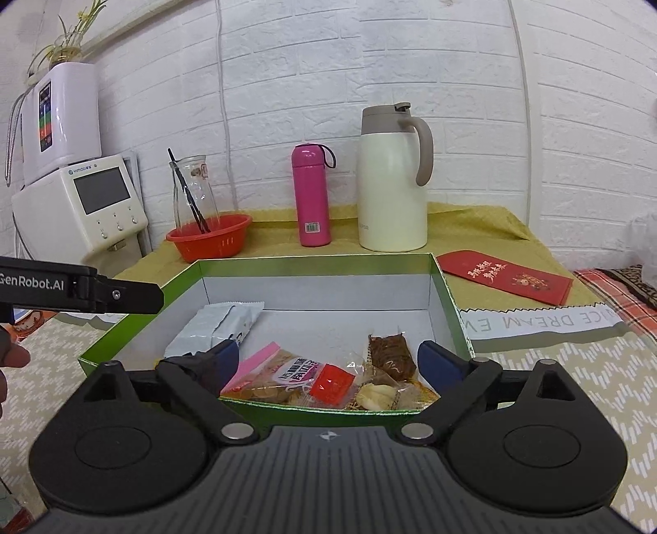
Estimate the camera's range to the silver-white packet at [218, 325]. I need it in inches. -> approximately 11.0 in
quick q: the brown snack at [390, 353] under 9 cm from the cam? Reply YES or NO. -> NO
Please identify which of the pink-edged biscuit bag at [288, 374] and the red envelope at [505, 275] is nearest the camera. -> the pink-edged biscuit bag
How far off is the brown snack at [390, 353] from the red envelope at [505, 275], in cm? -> approximately 26.6 cm
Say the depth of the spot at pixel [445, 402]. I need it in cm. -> approximately 6.7 cm
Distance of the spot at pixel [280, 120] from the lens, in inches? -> approximately 23.4 in
